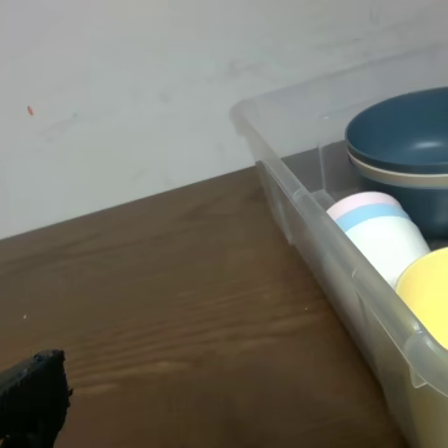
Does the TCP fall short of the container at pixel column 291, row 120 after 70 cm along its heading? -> nope
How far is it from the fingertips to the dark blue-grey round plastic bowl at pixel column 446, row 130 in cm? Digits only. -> 40.5
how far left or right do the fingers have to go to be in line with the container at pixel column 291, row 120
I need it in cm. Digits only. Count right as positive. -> 4.3
